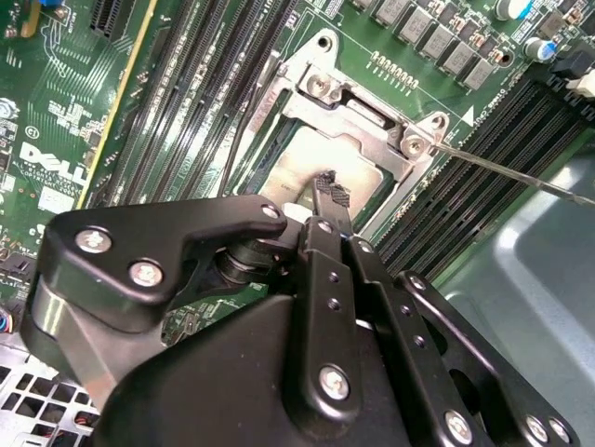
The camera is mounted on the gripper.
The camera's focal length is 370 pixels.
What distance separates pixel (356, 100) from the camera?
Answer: The range from the camera to pixel (356, 100) is 14.0cm.
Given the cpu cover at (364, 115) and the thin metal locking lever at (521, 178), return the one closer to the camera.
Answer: Out of the cpu cover at (364, 115) and the thin metal locking lever at (521, 178), closest to the camera is the thin metal locking lever.
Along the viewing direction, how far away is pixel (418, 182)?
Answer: Pixel (418, 182) sits 16.4cm from the camera.
